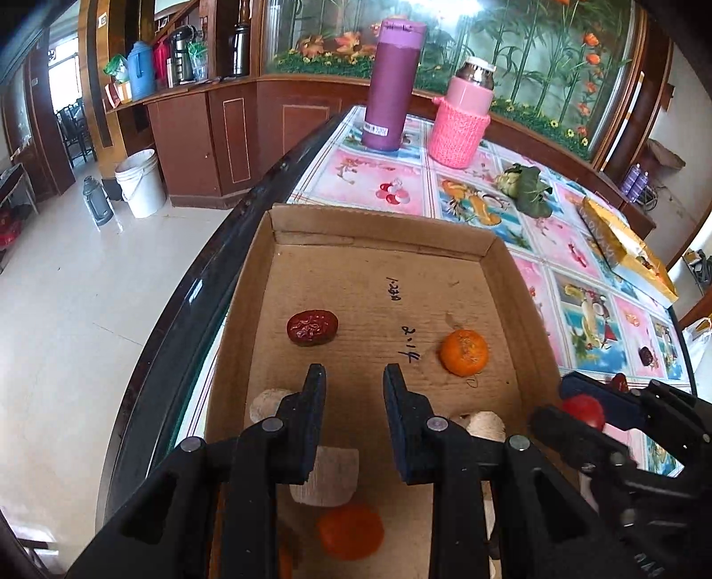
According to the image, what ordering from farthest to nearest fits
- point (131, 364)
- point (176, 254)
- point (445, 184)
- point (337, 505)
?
point (176, 254) > point (131, 364) > point (445, 184) > point (337, 505)

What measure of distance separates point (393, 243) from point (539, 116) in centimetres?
138.8

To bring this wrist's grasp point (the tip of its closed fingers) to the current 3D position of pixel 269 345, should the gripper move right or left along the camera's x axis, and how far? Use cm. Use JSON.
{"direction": "left", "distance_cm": 5.6}

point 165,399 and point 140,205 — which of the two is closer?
point 165,399

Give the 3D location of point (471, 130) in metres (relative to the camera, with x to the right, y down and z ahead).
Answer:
(0.168, -0.245, 0.315)

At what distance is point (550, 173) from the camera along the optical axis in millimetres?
444

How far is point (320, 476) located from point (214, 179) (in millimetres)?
1511

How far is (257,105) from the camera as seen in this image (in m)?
1.017

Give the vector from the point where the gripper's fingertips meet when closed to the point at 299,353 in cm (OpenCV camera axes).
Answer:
(-3.5, -0.1, 3.9)

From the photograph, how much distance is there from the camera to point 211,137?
40.21 inches

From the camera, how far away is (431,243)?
229 millimetres

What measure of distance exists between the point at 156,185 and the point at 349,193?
1.642 metres

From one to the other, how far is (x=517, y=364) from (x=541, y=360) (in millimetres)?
24

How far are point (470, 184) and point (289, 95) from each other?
3.581ft

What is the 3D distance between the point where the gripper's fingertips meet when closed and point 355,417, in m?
0.039

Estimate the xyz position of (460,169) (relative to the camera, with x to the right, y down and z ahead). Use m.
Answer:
(0.168, -0.208, 0.378)

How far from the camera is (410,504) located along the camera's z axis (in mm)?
120

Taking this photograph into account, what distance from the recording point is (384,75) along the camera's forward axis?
28.1 centimetres

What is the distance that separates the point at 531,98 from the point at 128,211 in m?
2.499

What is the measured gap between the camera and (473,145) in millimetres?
339

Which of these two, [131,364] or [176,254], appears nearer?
[131,364]

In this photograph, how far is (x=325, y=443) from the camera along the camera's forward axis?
0.455ft

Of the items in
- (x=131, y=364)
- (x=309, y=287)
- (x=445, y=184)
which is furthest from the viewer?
(x=131, y=364)

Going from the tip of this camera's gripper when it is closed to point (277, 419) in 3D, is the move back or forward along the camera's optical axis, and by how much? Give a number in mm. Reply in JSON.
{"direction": "back", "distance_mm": 52}

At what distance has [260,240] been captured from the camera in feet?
0.617

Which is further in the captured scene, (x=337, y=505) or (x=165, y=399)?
(x=165, y=399)

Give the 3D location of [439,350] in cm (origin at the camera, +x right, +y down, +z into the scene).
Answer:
(5.9, 3.5, 18.2)
